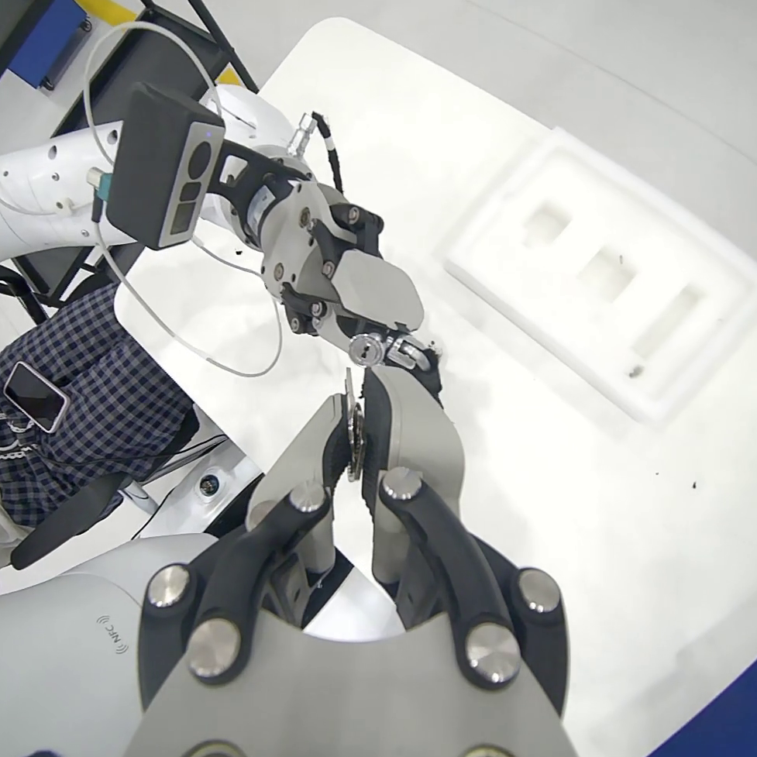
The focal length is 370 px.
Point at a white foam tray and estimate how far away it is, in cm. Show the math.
Pixel: (593, 263)
Edges: (496, 184), (722, 361)
Apparent size = √((722 − 496)² + (361 − 184)²) = 287 px
Physical size ≈ 32.8 cm
Distance from the camera = focal length × physical size / apparent size = 370 × 32.8 / 287 = 42.3 cm
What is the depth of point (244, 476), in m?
0.810
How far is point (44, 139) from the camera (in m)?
1.500
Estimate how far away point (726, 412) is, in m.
0.408
